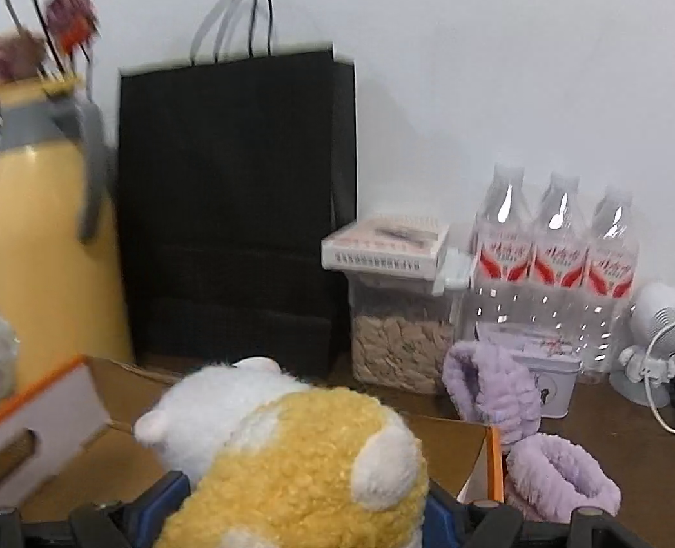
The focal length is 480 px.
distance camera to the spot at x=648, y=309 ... 0.454 m
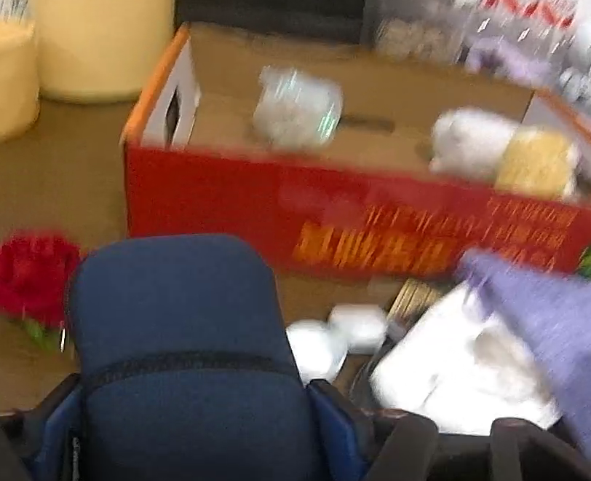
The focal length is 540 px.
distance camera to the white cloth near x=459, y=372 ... 0.212 m
